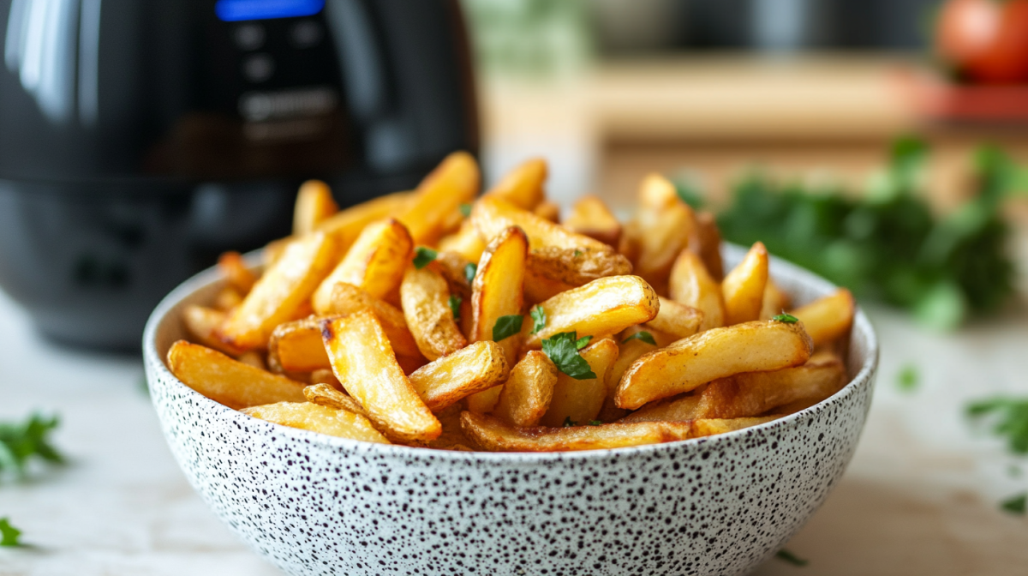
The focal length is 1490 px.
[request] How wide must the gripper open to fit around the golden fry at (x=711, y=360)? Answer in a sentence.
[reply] The golden fry at (x=711, y=360) is approximately 0.011 m in width.
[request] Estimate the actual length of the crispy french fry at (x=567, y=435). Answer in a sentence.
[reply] The estimated length of the crispy french fry at (x=567, y=435) is 0.050 m.
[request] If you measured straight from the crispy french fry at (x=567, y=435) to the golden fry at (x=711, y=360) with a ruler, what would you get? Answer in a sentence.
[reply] The estimated distance from the golden fry at (x=711, y=360) to the crispy french fry at (x=567, y=435) is 0.041 m.
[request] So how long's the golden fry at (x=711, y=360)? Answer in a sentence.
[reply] The longest side of the golden fry at (x=711, y=360) is approximately 0.046 m.
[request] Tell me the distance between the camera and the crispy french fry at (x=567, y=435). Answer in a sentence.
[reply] The crispy french fry at (x=567, y=435) is at a depth of 0.334 m.
